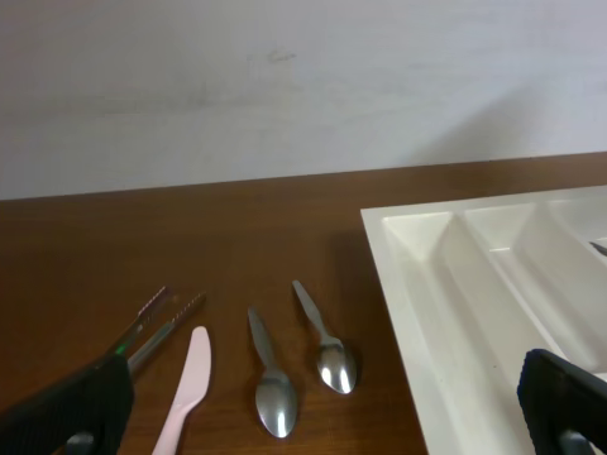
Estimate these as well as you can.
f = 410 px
The image puts point (226, 411) at a depth of 11.2 in.
From where the picture was taken, point (302, 43) is about 21.1 in away.
The range from the camera to point (434, 68) is 21.5 in.
Point (559, 84) has a depth from the camera of 21.7 in.
Relative to the camera, point (25, 321) sits at a depth of 15.5 in.
From the look of it, point (108, 238) is 20.3 in from the camera.
